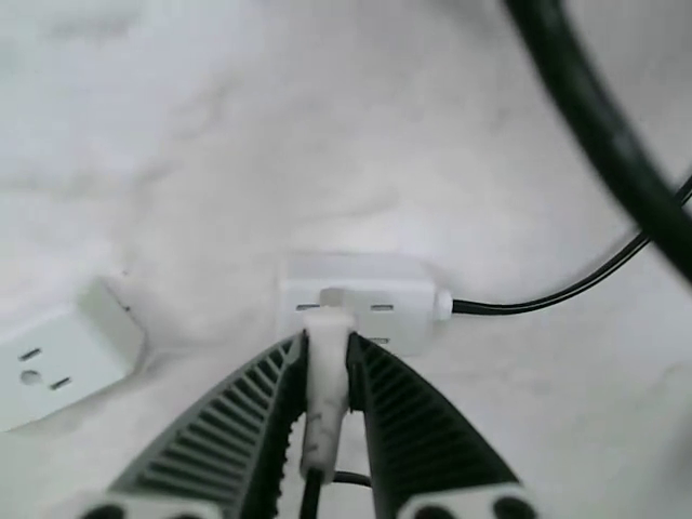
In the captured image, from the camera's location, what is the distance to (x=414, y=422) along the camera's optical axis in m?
0.099

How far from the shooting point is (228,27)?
4.57 inches

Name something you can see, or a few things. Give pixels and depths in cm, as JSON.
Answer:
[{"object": "white two-prong plug", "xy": [325, 378], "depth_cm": 12.2}, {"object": "white outlet socket", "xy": [362, 304], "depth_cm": 15.3}]

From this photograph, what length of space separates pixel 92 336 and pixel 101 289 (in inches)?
0.53

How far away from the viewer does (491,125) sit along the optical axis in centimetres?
14.4

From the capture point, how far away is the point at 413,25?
0.423ft

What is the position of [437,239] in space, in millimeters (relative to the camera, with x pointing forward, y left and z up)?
(159, -33, 5)

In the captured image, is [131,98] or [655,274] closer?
[131,98]

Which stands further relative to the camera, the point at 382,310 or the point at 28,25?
the point at 382,310

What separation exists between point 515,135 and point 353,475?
15.0cm

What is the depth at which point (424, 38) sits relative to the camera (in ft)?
0.429

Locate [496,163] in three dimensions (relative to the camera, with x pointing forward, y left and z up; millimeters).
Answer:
(150, -49, 28)

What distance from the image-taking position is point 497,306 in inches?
6.83

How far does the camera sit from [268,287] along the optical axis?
0.157 m

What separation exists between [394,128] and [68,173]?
8.7cm

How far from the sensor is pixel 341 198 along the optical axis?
0.484 feet

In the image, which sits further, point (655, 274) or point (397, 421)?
point (655, 274)

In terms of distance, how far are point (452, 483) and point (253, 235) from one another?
0.091m
